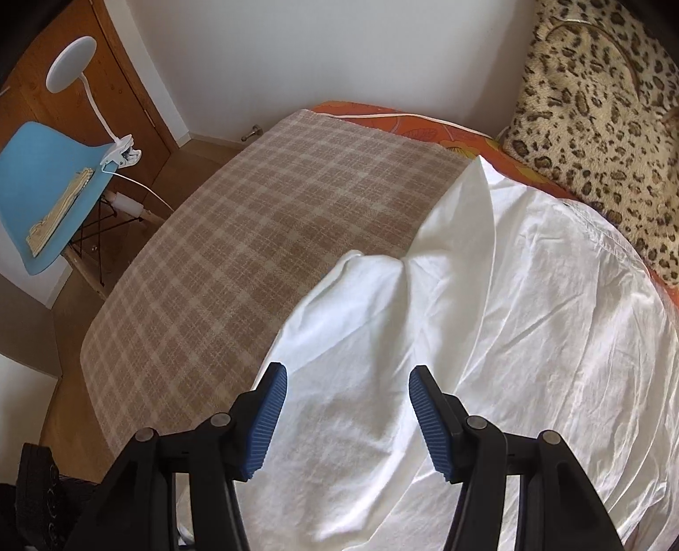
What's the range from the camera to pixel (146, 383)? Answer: 22.2 centimetres.
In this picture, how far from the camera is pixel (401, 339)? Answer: 17.4 centimetres.
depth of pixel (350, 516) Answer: 13.4 centimetres.
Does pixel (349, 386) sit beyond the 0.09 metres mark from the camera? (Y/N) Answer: Y.
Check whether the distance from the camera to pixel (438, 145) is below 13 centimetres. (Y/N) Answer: N.
